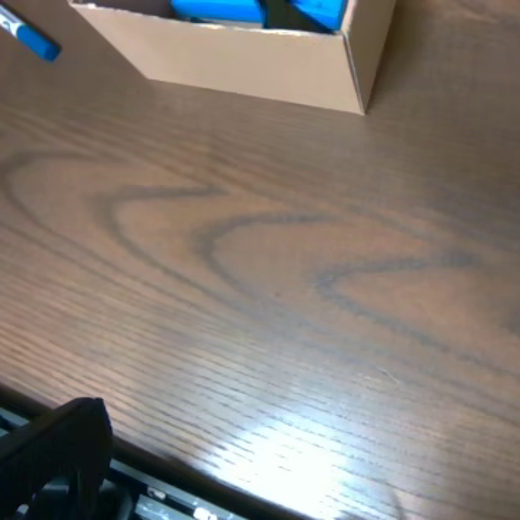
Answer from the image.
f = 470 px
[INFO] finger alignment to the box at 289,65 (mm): 25 left / 59 up
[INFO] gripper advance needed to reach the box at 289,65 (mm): 257
